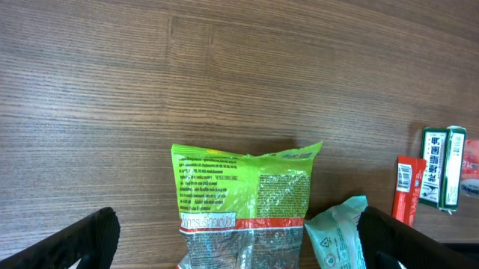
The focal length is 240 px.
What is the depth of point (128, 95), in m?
0.205
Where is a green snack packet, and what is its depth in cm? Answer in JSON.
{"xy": [243, 191], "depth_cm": 20.7}
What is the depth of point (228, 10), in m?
0.226
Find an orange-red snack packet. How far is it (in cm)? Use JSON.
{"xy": [412, 165], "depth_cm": 29.1}
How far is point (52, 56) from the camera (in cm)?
18.8
